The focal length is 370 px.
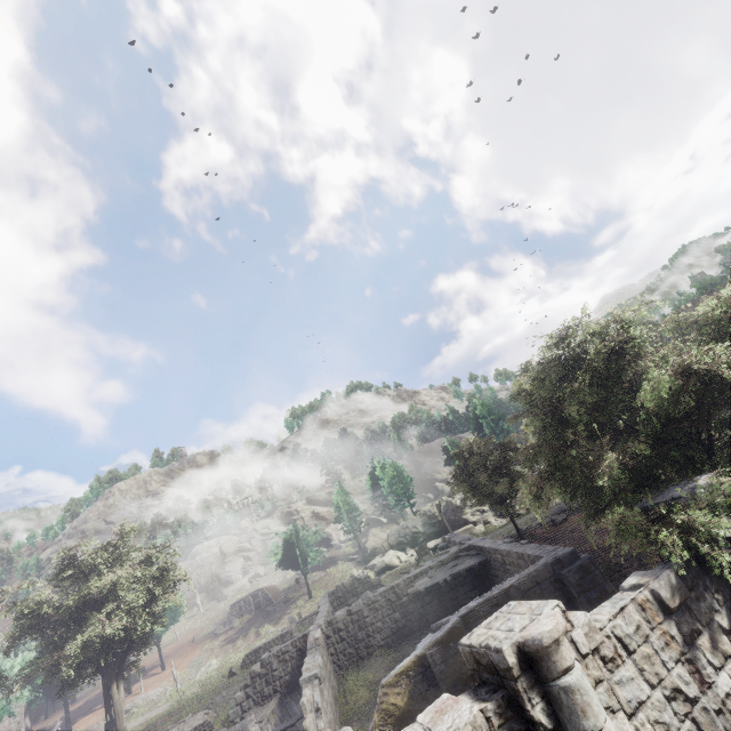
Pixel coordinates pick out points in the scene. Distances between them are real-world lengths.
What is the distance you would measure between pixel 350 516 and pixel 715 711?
183 ft

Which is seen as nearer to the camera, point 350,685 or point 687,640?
point 687,640

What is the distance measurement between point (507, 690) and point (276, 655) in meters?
17.8

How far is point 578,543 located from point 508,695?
20184mm

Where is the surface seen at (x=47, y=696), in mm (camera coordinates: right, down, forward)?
(-34541, 35905, 39688)

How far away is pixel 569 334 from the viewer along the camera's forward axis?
10102 millimetres

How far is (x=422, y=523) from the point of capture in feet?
156

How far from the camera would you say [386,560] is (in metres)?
42.2

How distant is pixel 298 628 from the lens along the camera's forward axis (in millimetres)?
29438

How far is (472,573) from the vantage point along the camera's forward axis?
66.2 feet

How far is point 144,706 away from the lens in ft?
107

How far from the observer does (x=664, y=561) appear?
7.27m

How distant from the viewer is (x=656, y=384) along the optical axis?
7.80 metres

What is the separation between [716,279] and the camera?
173 ft

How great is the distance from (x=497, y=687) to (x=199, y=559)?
91517 mm

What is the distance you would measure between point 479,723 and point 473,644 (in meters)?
1.02

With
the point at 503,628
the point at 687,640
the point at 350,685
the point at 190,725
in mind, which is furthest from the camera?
the point at 190,725

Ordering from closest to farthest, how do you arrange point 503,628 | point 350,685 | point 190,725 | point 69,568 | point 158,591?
point 503,628, point 350,685, point 190,725, point 69,568, point 158,591

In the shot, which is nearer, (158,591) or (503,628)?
(503,628)

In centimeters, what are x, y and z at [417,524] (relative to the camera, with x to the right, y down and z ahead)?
(678, 2078, 4766)

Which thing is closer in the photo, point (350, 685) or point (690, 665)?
point (690, 665)

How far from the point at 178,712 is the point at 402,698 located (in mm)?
19370

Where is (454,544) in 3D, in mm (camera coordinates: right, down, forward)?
(5828, 11768, 24062)
